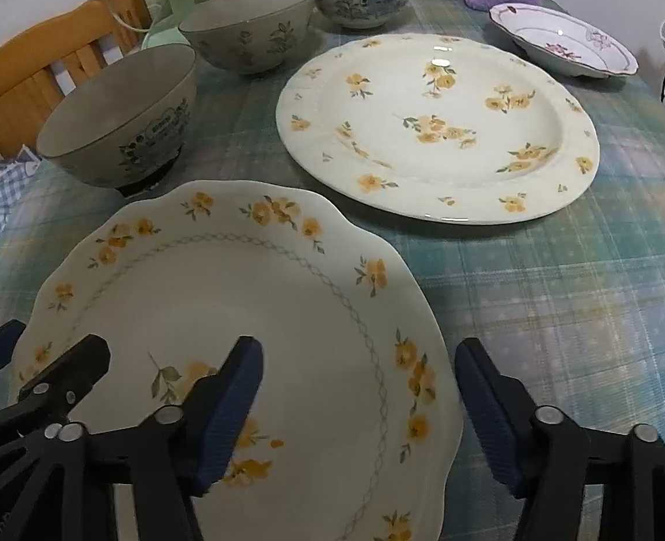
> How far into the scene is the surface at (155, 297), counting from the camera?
0.166 m
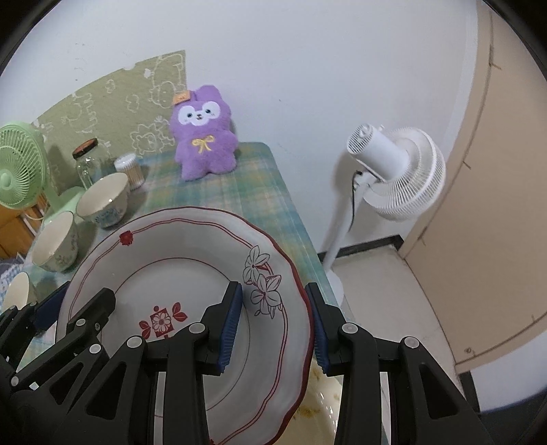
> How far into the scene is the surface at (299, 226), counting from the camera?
0.325 m
